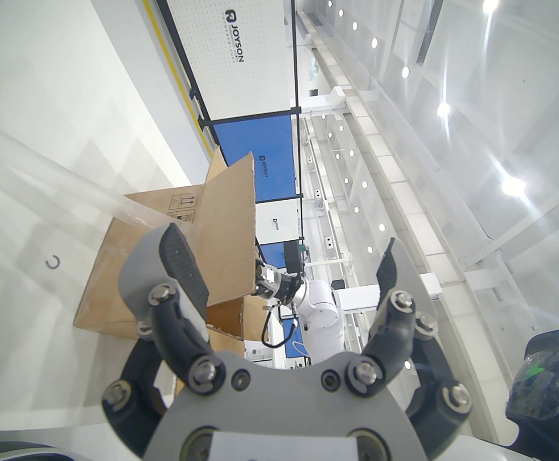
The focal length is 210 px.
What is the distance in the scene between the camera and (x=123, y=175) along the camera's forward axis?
40.9 cm

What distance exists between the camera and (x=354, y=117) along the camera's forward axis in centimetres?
598.0

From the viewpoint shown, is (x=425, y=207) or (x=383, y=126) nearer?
(x=425, y=207)

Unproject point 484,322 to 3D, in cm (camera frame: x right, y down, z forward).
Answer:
(375.6, 169.2, 354.1)

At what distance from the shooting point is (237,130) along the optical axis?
8.687 ft

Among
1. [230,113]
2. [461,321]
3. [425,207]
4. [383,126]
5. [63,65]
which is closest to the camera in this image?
[63,65]

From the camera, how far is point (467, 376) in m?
3.619

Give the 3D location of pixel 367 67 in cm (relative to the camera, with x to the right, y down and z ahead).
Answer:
(249.8, -465.4, 575.7)

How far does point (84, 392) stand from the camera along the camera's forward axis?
273 mm

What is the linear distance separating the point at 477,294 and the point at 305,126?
6697mm

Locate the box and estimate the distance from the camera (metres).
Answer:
(205, 227), 0.346 metres

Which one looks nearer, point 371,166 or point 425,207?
point 425,207

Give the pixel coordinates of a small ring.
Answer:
(52,262)

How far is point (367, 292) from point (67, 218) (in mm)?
4947

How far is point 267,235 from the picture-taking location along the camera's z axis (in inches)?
182.11

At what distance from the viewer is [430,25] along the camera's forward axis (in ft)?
11.740

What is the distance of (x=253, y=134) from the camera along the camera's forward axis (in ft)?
8.864

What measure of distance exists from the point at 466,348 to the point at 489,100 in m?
4.206

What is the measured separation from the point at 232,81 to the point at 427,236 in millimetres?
4581
